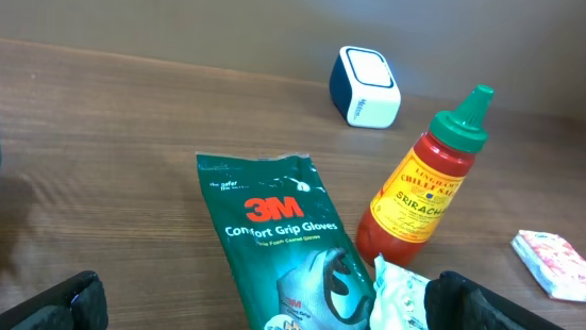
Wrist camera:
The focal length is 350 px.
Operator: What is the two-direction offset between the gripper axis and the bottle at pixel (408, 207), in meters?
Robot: 0.119 m right, then 0.089 m down
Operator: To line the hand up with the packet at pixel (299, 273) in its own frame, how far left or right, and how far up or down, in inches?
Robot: 0.9 in right, then 5.1 in down
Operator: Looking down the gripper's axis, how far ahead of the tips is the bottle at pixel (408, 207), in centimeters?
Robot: 18.1 cm
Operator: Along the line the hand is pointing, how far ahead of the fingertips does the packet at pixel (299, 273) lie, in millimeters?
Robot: 145 mm
